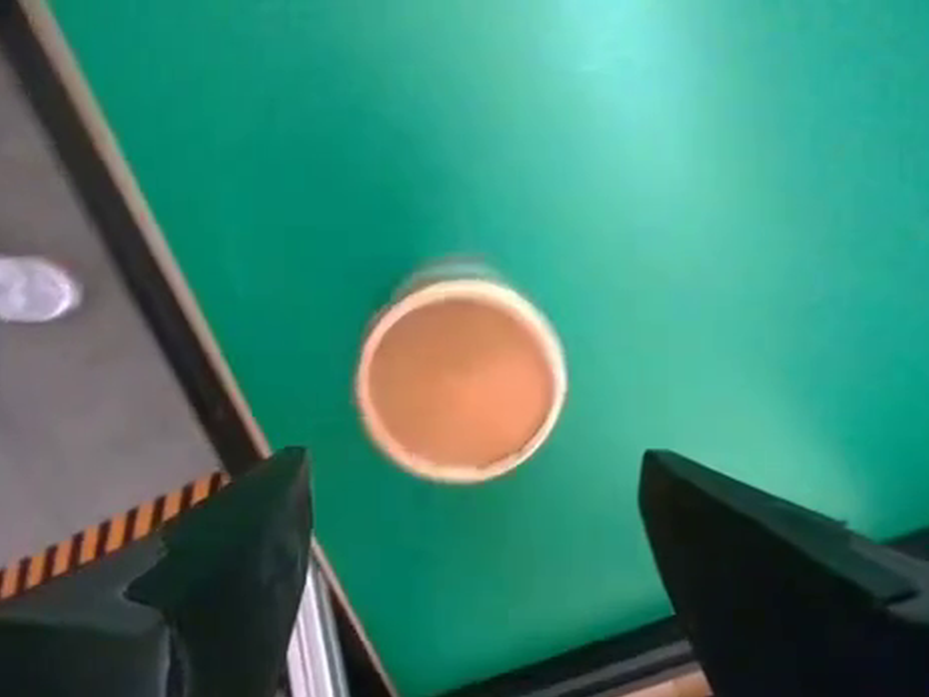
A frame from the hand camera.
- distance from camera to the loose tan-topped jar?
- 18.6 cm.
- To pick up the loose tan-topped jar, how wide is it across?
- 6.0 cm.
